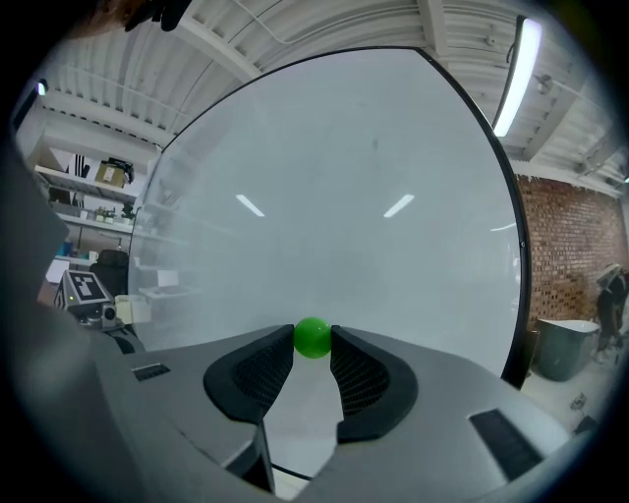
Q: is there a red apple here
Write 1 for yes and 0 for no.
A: 0
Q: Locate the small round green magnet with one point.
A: (x=313, y=337)
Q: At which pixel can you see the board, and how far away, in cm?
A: (x=334, y=197), 14.1 cm
